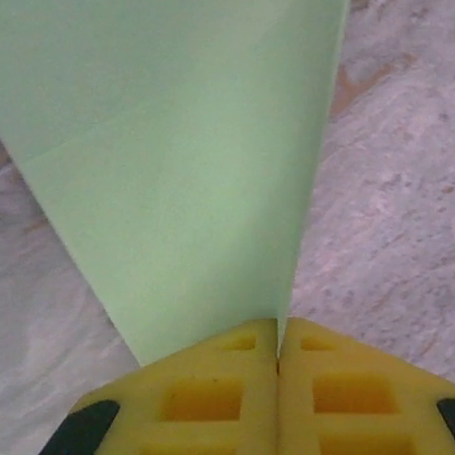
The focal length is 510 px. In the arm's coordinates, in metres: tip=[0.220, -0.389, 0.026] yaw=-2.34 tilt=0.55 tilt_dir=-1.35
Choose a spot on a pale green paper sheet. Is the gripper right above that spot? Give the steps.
Pale green paper sheet: at (135, 3)
Spot straight below the gripper: (261, 333)
Gap right in the picture: about -0.024 m
Gap up in the picture: about 0.061 m
Picture right, in the arm's axes = (cos(yaw), sin(yaw)) = (cos(-2.34), sin(-2.34)) = (-0.696, -0.718)
Picture up, in the arm's axes = (-sin(yaw), cos(yaw)) = (0.718, -0.696)
Move = gap right * picture right + gap up * picture up = -0.024 * (-0.696, -0.718) + 0.061 * (0.718, -0.696) = (0.061, -0.025) m
Goal = tip + move = (0.220, -0.389) + (0.061, -0.025) = (0.281, -0.414) m
Distance to move = sqrt(0.061^2 + (-0.025)^2) = 0.066 m
Lined up (within 0.02 m)? 0.066 >= 0.02, so no
